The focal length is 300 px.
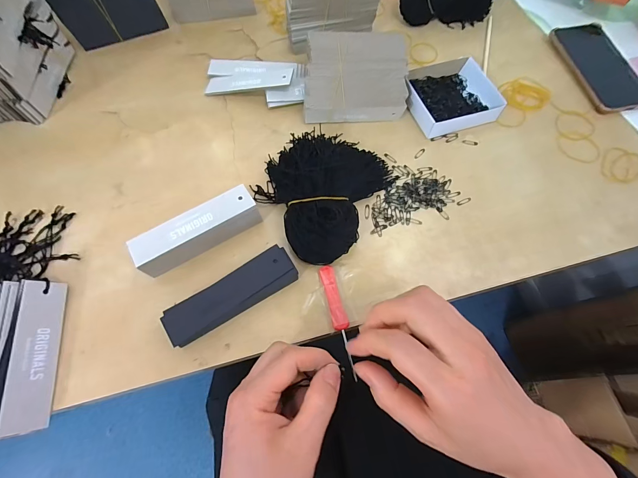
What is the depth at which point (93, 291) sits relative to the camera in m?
0.306

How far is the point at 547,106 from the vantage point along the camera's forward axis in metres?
0.425

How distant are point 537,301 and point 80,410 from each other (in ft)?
4.827

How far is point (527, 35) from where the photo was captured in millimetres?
492

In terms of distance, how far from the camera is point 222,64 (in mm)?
440

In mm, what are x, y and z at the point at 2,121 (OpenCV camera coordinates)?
(-409, -151, 391)

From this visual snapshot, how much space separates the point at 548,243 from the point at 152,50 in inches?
23.77

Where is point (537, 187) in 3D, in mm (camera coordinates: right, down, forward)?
(270, -63, 375)

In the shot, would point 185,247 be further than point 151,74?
No

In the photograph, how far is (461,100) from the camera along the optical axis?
1.384ft

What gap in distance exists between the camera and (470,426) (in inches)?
6.96

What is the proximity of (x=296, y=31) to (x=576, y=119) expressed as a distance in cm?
40.7

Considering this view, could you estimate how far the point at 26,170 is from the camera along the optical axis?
1.217 ft

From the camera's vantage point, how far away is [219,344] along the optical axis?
28.7cm

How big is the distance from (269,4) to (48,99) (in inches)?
14.38

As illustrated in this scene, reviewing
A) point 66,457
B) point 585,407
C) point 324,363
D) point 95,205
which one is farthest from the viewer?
point 66,457

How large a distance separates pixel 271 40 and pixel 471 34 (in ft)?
1.059

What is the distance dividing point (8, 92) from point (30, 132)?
0.168 feet

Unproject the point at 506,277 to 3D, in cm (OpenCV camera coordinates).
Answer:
(19.6, 4.0, 31.8)

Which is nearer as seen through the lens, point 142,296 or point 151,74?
point 142,296

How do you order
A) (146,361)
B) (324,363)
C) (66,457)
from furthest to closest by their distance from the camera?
(66,457), (146,361), (324,363)

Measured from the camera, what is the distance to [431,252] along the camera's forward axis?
0.326 m

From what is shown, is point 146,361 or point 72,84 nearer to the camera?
point 146,361
